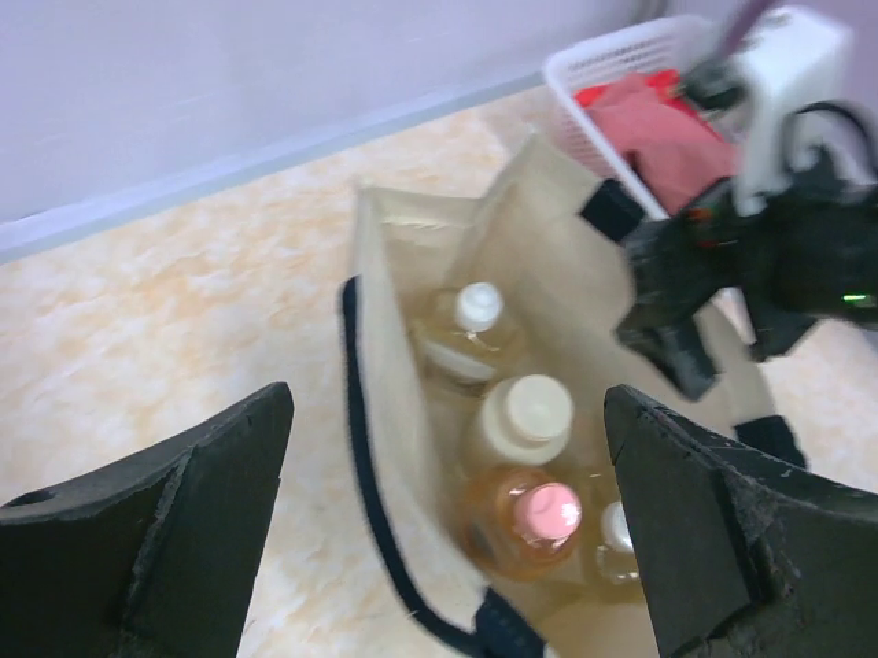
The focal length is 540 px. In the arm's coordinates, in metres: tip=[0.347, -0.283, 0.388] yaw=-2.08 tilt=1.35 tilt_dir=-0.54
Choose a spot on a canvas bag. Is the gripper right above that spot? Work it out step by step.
Canvas bag: pixel (519, 239)
Going straight down, the gripper lands at: (422, 495)
Offset right in the picture ≈ 0.072 m
Offset up in the picture ≈ 0.201 m
Picture right, in the arm's axes = (cos(yaw), sin(yaw)) = (cos(-2.08), sin(-2.08)) = (-0.487, -0.873)
Picture up, in the arm's axes = (-sin(yaw), cos(yaw)) = (0.873, -0.487)
Move = offset right × picture right + offset up × picture up = 0.072 × (-0.487, -0.873) + 0.201 × (0.873, -0.487) = (0.140, -0.161) m
New position = tip + move = (0.347, -0.283) + (0.140, -0.161) = (0.487, -0.444) m
Length of the move = √(0.140² + (-0.161)²) = 0.213 m
Lined up (within 0.02 m)? 0.213 ≥ 0.02, so no
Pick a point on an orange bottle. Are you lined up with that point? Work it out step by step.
Orange bottle: pixel (523, 517)
Going straight down, the gripper lands at: (422, 495)
Offset right in the picture ≈ 0.058 m
Offset up in the picture ≈ -0.006 m
Picture right, in the arm's axes = (cos(yaw), sin(yaw)) = (cos(-2.08), sin(-2.08)) = (-0.487, -0.873)
Picture up, in the arm's axes = (-sin(yaw), cos(yaw)) = (0.873, -0.487)
Move = offset right × picture right + offset up × picture up = 0.058 × (-0.487, -0.873) + (-0.006) × (0.873, -0.487) = (-0.033, -0.048) m
New position = tip + move = (0.347, -0.283) + (-0.033, -0.048) = (0.314, -0.331) m
Length of the move = √((-0.033)² + (-0.048)²) = 0.058 m
Lined up (within 0.02 m)? 0.058 ≥ 0.02, so no
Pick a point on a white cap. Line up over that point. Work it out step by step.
White cap: pixel (480, 300)
Going straight down, the gripper lands at: (422, 495)
Offset right in the picture ≈ 0.037 m
Offset up in the picture ≈ 0.134 m
Picture right, in the arm's axes = (cos(yaw), sin(yaw)) = (cos(-2.08), sin(-2.08)) = (-0.487, -0.873)
Picture up, in the arm's axes = (-sin(yaw), cos(yaw)) = (0.873, -0.487)
Move = offset right × picture right + offset up × picture up = 0.037 × (-0.487, -0.873) + 0.134 × (0.873, -0.487) = (0.099, -0.098) m
New position = tip + move = (0.347, -0.283) + (0.099, -0.098) = (0.446, -0.381) m
Length of the move = √(0.099² + (-0.098)²) = 0.139 m
Lined up before the move (within 0.02 m)? 0.139 ≥ 0.02, so no
